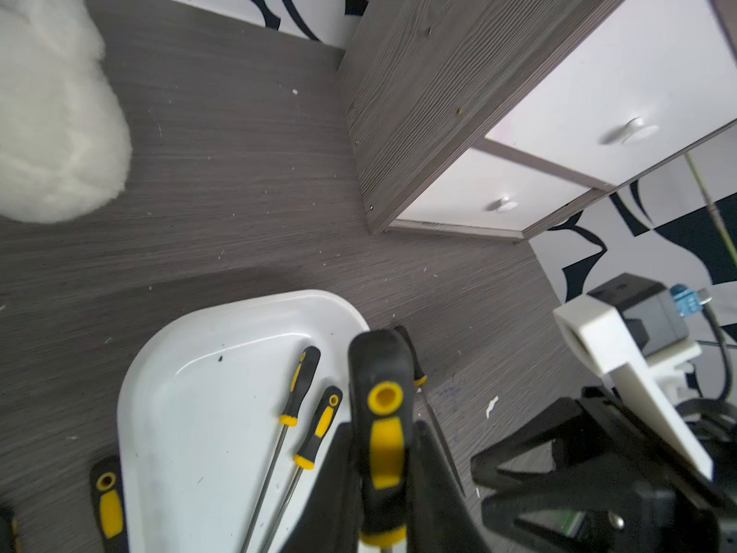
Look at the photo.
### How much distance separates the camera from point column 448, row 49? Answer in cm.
approximately 27.4 cm

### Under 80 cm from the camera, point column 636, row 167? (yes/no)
yes

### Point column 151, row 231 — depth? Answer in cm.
approximately 26.1 cm

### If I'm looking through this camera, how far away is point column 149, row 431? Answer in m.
approximately 0.209 m

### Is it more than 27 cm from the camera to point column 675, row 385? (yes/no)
no

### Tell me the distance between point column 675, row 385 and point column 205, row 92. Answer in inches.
approximately 17.8 in

